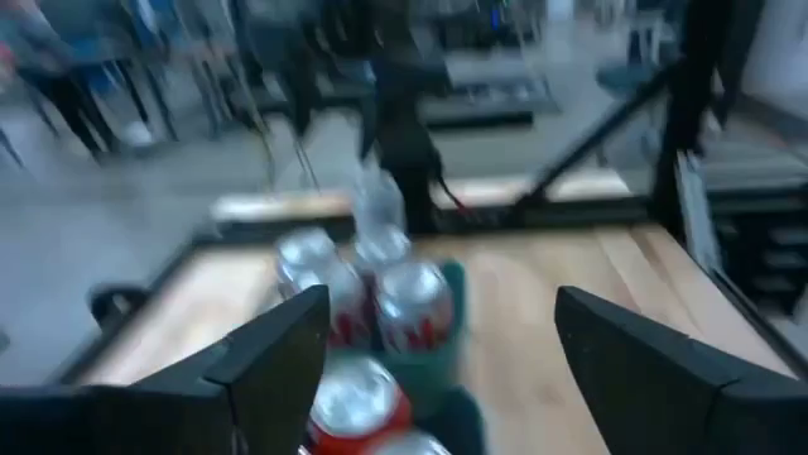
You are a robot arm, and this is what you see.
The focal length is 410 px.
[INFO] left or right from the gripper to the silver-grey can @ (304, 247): left
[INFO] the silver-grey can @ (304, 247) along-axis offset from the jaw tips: 28.4 centimetres
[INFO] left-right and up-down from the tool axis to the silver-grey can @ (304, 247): left 11.4 centimetres; down 10.0 centimetres
